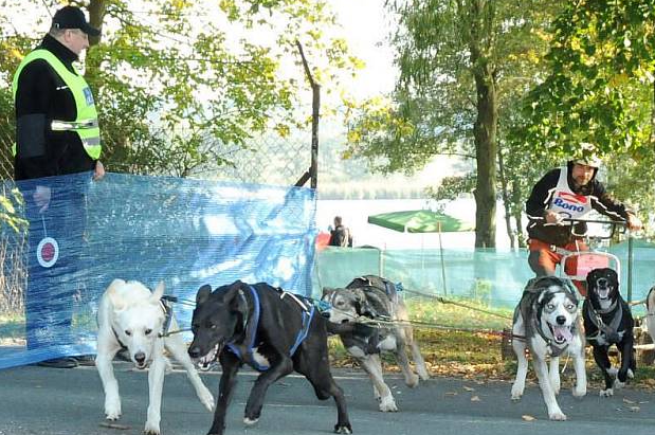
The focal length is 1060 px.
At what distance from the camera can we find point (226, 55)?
18849 mm

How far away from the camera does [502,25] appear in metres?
21.4

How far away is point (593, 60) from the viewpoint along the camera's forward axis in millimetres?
13110

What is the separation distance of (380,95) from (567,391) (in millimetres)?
13210

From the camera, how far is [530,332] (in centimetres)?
770

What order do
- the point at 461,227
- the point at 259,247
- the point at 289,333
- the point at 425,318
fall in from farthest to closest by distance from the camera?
the point at 461,227 → the point at 425,318 → the point at 259,247 → the point at 289,333

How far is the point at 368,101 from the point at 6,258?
41.0 ft

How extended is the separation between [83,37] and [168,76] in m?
9.24

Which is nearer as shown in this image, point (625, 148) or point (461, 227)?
point (625, 148)

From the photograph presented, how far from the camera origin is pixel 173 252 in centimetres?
1019

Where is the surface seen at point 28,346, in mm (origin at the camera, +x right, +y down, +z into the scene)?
(-2496, 1077, 8918)

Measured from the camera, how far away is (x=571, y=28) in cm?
1131

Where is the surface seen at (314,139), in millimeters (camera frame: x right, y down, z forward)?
(-143, -883, 11985)

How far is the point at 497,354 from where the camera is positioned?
11.5 metres

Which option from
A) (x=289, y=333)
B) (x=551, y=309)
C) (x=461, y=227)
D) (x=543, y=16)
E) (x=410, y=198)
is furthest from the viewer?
(x=410, y=198)

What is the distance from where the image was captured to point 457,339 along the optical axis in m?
13.2

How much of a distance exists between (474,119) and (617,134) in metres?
21.5

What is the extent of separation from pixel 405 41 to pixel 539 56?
8.10 metres

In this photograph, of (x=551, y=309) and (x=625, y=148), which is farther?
(x=625, y=148)

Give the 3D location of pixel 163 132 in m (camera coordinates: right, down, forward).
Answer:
(-2.48, -1.28, 16.14)

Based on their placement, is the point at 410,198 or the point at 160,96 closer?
the point at 160,96

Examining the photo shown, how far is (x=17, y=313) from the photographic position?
9.26 meters

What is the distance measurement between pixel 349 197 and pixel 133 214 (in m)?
48.3
